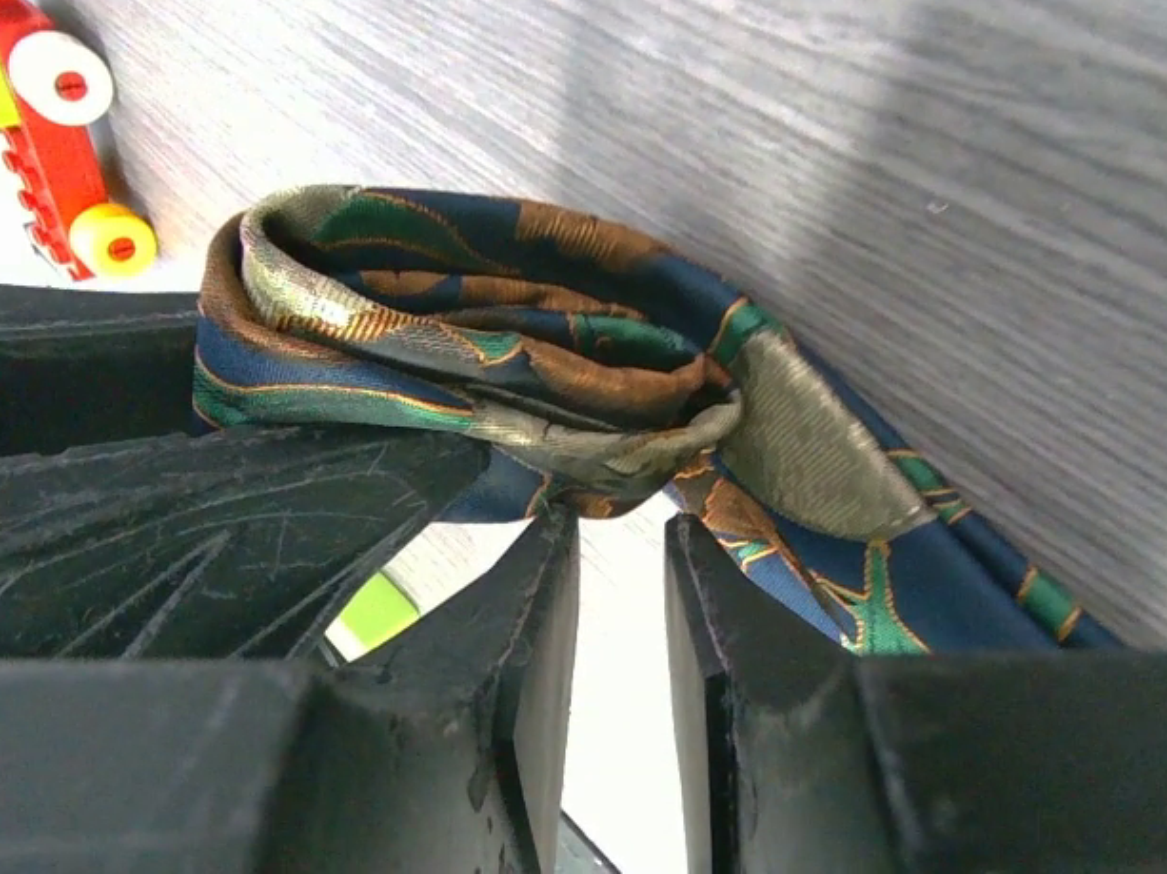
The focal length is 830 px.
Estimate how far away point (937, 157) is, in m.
0.102
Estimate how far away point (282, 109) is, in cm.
21.1
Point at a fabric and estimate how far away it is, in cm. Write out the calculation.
Location: (495, 320)
Edges: (208, 267), (980, 516)
Apparent size = sqrt((980 - 208)^2 + (516 - 267)^2) = 811 px
True size: about 11.0 cm
Distance from the camera = focal length * true size / apparent size = 830 * 11.0 / 811 = 11.3 cm
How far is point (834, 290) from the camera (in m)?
0.121
